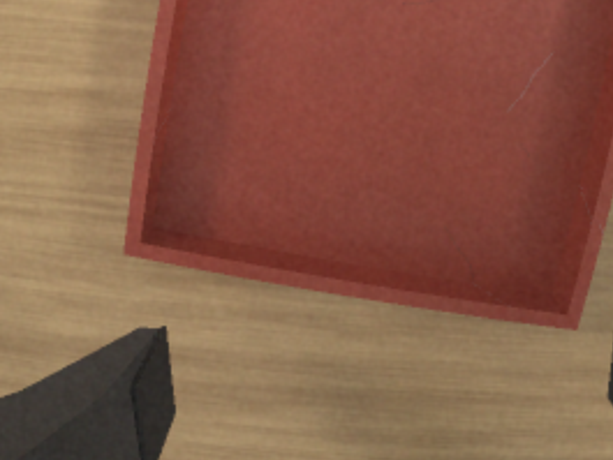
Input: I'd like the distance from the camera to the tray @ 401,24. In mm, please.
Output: about 146 millimeters
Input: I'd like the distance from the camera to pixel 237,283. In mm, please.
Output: about 165 millimeters
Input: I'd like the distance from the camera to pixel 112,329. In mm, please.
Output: about 169 millimeters
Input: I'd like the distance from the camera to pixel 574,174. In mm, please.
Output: about 153 millimeters
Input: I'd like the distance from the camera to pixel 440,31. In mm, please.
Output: about 147 millimeters
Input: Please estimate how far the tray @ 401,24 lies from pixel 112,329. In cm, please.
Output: about 9.1 centimeters
